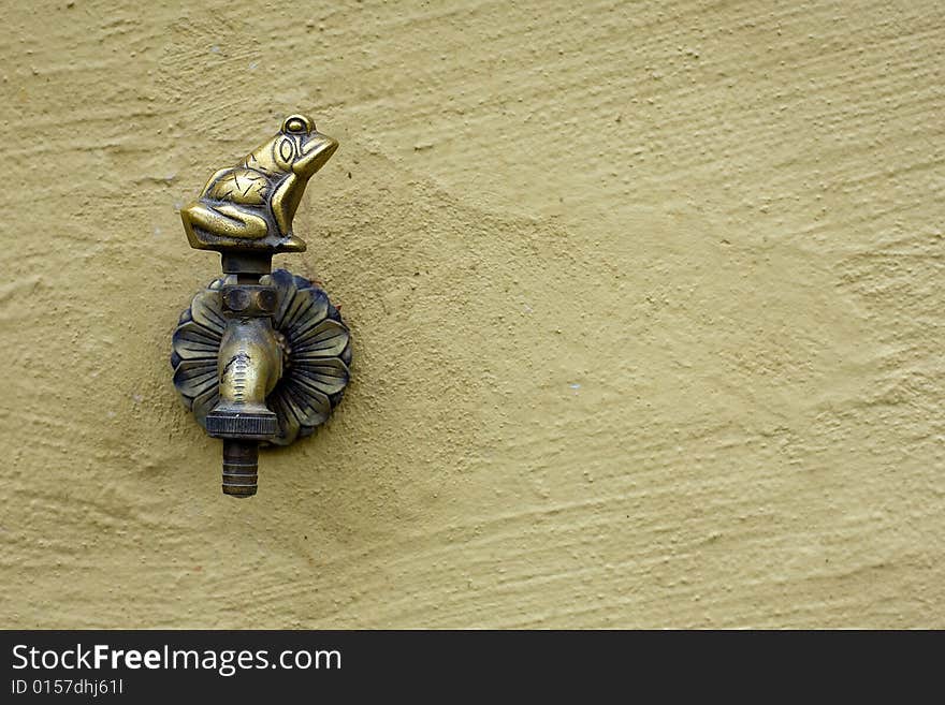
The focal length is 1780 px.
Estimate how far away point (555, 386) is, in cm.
76.2
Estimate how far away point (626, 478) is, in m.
0.761
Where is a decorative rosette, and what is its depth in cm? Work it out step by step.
Position in the image: (300, 357)
Opposite edges: (173, 344), (349, 362)
Size in pixels = sqrt((349 - 173)**2 + (362 - 344)**2) = 177 px
Physical size ~ 7.5 cm
Distance from the camera = focal length * physical size / size in pixels = 1780 * 7.5 / 177 = 75.4 cm
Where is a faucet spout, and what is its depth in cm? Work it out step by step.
Position in the image: (245, 382)
Opposite edges: (238, 496), (251, 277)
Size in pixels = sqrt((251 - 238)**2 + (496 - 277)**2) = 219 px
Physical size ~ 8.7 cm
Distance from the camera = focal length * physical size / size in pixels = 1780 * 8.7 / 219 = 70.7 cm
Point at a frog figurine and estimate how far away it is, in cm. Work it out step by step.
Position in the image: (260, 193)
Opposite edges: (201, 249), (323, 134)
Size in pixels = sqrt((323 - 201)**2 + (249 - 134)**2) = 168 px
Physical size ~ 6.6 cm
Distance from the camera = focal length * physical size / size in pixels = 1780 * 6.6 / 168 = 69.9 cm
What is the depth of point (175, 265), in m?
0.761
